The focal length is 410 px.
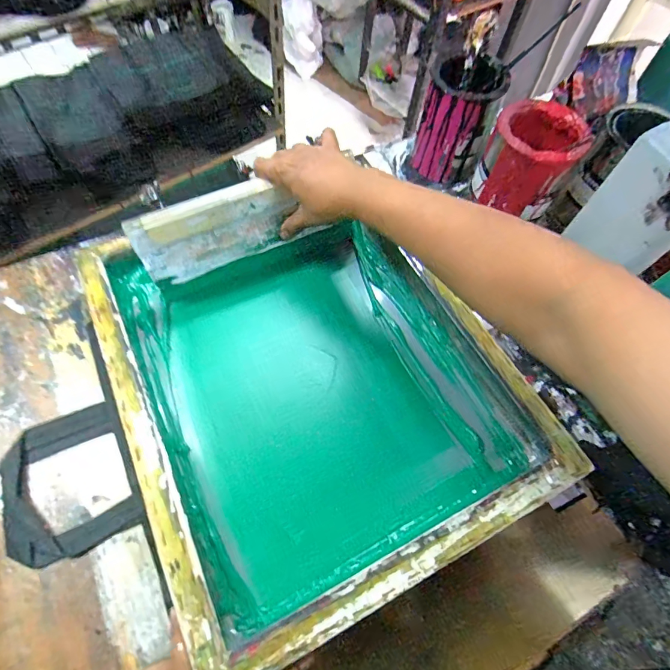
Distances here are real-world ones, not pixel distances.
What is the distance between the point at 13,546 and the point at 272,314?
1.161 feet

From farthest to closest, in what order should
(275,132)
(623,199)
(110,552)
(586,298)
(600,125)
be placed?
(275,132), (600,125), (623,199), (110,552), (586,298)

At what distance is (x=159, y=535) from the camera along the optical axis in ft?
1.202

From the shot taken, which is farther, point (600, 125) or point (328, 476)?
point (600, 125)

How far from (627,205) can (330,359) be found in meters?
0.382

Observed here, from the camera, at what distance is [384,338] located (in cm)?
51.3

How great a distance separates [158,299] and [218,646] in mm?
382

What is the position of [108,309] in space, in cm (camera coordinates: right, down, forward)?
(-26.1, -2.9, 47.4)

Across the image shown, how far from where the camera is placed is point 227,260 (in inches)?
20.13

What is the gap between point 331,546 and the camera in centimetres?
40.5

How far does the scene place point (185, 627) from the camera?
13.18 inches

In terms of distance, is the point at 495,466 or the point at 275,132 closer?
the point at 495,466

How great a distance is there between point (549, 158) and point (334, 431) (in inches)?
15.59

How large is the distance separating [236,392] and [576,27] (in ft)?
6.608

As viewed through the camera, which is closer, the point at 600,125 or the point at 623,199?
the point at 623,199

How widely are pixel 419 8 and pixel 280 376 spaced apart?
60.41 inches

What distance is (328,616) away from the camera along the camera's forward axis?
34.3 centimetres

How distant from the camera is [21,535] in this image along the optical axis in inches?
16.26

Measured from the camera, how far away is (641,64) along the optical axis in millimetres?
523

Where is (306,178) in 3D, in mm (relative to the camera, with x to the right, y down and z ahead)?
(-30, -168, 441)

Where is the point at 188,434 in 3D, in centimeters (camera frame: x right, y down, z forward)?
(-16.0, 10.8, 44.9)

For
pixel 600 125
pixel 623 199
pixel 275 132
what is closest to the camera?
pixel 623 199

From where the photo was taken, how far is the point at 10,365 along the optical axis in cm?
49.4
